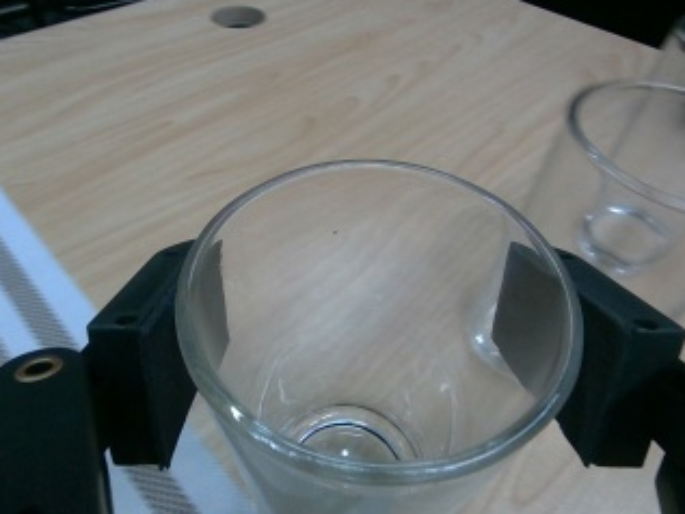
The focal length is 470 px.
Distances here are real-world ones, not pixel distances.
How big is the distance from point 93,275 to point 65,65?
0.710 ft

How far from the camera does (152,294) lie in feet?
0.25

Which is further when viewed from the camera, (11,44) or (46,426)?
(11,44)

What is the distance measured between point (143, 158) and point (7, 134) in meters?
0.09

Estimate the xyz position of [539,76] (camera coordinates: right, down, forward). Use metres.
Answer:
(0.156, -0.144, 0.380)

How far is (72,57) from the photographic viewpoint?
0.35m

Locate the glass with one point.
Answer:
[379, 346]

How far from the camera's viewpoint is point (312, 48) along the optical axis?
38.5 centimetres

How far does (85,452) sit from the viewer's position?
0.05 m

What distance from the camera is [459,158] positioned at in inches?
11.85

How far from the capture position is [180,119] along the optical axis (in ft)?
1.00

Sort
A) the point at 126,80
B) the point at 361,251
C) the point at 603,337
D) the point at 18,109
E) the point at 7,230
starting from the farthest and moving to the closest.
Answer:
the point at 126,80, the point at 18,109, the point at 7,230, the point at 361,251, the point at 603,337

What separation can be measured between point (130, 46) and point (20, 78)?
0.281ft

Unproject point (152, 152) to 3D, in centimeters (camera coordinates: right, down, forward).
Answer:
(-11.7, -6.5, 28.1)

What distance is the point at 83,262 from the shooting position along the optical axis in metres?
0.22

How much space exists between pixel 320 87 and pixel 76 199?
187 millimetres

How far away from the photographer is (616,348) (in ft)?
0.24

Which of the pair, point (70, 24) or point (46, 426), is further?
point (70, 24)
